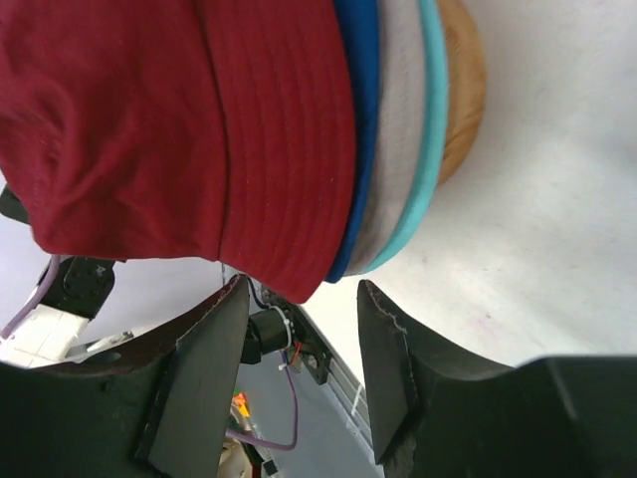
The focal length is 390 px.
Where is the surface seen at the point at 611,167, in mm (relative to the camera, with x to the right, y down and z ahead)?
(145, -38, 191)

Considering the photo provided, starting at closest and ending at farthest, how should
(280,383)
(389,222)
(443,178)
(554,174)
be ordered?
(389,222) → (554,174) → (443,178) → (280,383)

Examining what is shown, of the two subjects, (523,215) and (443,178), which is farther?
(443,178)

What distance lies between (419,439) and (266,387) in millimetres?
813

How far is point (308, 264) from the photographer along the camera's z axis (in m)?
0.185

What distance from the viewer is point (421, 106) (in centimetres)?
15.8

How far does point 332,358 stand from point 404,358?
0.452 meters

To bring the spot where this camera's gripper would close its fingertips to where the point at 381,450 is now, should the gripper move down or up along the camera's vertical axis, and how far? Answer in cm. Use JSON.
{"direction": "down", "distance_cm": 3.4}

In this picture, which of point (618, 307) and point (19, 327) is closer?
point (618, 307)

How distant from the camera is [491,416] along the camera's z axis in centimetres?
4.3

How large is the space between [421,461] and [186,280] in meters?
0.833

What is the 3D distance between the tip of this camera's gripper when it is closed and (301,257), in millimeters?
35

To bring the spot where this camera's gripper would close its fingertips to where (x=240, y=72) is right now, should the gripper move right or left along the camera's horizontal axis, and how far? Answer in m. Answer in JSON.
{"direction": "left", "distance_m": 0.023}

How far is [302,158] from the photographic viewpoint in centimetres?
16.1

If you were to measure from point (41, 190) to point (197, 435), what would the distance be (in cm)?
12.9

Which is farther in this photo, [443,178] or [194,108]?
[443,178]

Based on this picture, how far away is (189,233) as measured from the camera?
0.175 metres

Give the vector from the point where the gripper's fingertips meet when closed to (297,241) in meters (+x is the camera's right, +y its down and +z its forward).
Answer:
(-0.004, -0.018, 0.028)

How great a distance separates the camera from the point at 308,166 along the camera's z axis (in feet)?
0.533

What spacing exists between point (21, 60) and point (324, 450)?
24.64 inches

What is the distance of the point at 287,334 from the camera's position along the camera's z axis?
569 millimetres

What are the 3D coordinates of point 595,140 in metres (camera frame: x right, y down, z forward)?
(0.140, -0.053, 0.195)

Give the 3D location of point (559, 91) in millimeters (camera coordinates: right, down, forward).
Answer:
(127, -81, 204)

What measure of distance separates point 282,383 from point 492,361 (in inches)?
27.11

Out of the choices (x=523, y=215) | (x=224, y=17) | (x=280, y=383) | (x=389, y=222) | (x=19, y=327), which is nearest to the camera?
(x=224, y=17)

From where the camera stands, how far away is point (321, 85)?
15.2 centimetres

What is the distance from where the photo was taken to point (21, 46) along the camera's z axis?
131 mm
